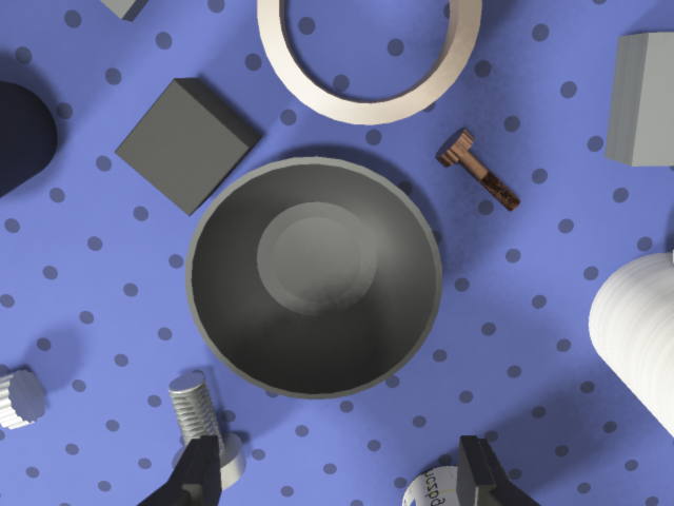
The cube at 187,143 lies to the gripper's left.
The bolt at 204,423 lies to the gripper's left.
The bolt at 475,167 lies to the gripper's right.
The roll of tape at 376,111 lies to the gripper's right.
The bowl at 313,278 lies to the gripper's left.
